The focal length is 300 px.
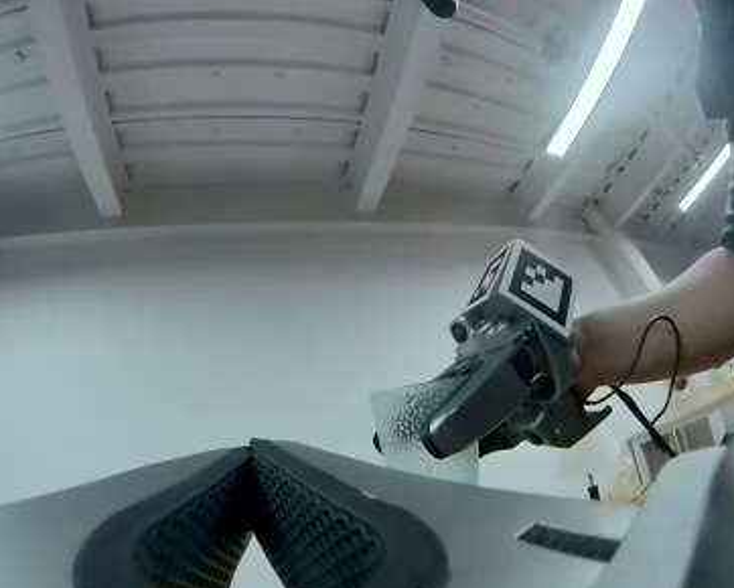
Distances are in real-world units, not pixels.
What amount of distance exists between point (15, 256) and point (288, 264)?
5.887 ft

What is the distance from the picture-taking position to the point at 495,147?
2082 millimetres

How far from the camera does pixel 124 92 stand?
0.984 m

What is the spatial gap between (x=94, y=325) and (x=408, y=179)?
6.976 feet

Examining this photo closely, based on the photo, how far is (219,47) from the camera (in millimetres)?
1044

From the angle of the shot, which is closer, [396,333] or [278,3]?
[278,3]

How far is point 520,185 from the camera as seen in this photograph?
2.442m

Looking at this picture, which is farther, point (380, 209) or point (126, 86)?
point (380, 209)

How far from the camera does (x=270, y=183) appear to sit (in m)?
1.776

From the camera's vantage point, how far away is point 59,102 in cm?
70.2

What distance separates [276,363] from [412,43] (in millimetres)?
1566

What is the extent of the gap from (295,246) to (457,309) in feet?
3.379

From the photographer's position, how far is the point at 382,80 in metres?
1.373

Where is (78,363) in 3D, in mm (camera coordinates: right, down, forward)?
(-1318, 361, 990)

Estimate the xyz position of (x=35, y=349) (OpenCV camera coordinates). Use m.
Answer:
(-1.592, 0.311, 0.913)

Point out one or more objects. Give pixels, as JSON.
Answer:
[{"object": "cup", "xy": [416, 418]}]

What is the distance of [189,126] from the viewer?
127.6cm

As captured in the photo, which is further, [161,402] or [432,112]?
[432,112]
